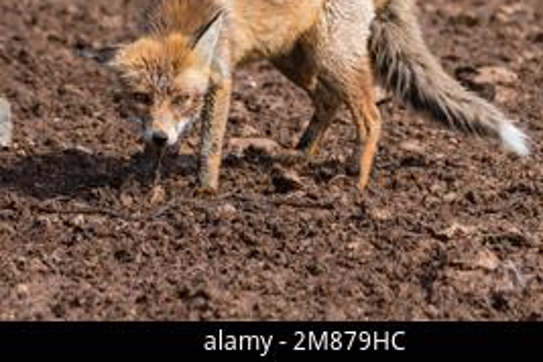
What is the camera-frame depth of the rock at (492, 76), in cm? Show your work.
Edge pixels: (473, 76), (517, 76)
True size across the line of sight ≈ 14.4 cm
Size in the image = 517 − 473 = 44 px
Focal length ≈ 4110 px
Depth = focal length × true size ÷ size in the image = 4110 × 14.4 ÷ 44 = 1345.1 cm
